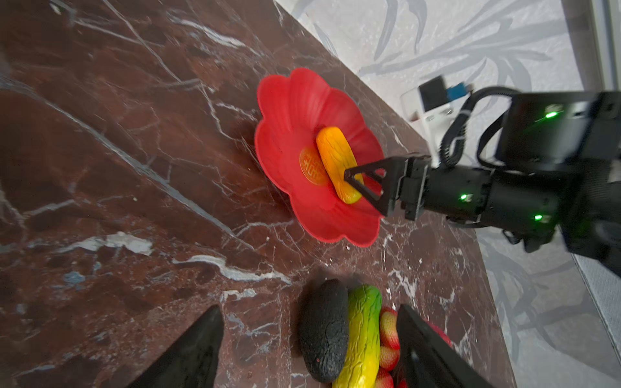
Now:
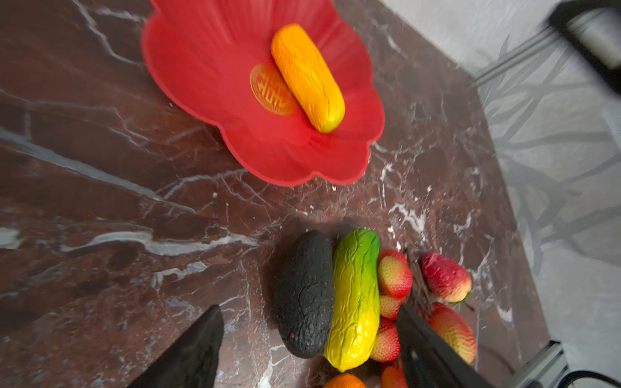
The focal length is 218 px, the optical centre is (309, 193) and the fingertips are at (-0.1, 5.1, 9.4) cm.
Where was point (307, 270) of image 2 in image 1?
[332, 309]
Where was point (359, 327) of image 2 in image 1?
[364, 366]
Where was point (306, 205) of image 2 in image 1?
[327, 257]
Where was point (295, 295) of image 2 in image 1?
[322, 327]
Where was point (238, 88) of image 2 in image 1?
[291, 162]
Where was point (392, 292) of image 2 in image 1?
[390, 343]
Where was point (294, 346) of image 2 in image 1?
[318, 369]
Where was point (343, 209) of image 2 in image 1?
[353, 266]
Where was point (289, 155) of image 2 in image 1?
[322, 217]
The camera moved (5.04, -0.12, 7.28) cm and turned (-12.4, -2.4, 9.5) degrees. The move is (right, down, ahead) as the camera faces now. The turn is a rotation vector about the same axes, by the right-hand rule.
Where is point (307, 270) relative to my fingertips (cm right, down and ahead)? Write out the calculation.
In image 1: (332, 309)
Lens distortion: small
Without the rotation = (332, 309) rotated by (12.4, 2.4, -9.5) degrees = (353, 249)
Parallax in x = 353 − 307 = 46 px
Pixels from centre = 353 − 309 = 44 px
Depth = (focal length × move right − pixels from centre × move ahead) / parallax = (218 × 5.04 − 44 × 7.28) / 46 = (1098.72 − 320.32) / 46 = 778.4 / 46 = 16.9 cm
Right of the camera ≈ -0.1 cm
Down from the camera ≈ 5.6 cm
Offset = (right, down, depth) − fingertips = (-0.1, 5.6, 16.9) − (-0.1, 5.1, 9.4) = (0.0, 0.5, 7.5) cm
Would the fingertips close on that exact spot? no
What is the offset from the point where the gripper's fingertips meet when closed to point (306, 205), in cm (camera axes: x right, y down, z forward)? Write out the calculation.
In image 1: (327, 257)
Lens distortion: small
Without the rotation = (327, 257) rotated by (12.4, 2.4, -9.5) degrees = (342, 204)
Parallax in x = 342 − 306 = 36 px
Pixels from centre = 342 − 309 = 33 px
Depth = (focal length × move right − pixels from centre × move ahead) / parallax = (218 × 5.04 − 33 × 7.28) / 36 = (1098.72 − 240.24) / 36 = 858.48 / 36 = 23.8 cm
Right of the camera = (x − centre x) × depth / focal length = (306 − 309) × 23.8 / 218 = -0.3 cm
Down from the camera = (y − centre y) × depth / focal length = (205 − 193) × 23.8 / 218 = 1.3 cm
Offset = (right, down, depth) − fingertips = (-0.3, 1.3, 23.8) − (-0.1, 5.1, 9.4) = (-0.2, -3.8, 14.4) cm
Would the fingertips close on that exact spot? no
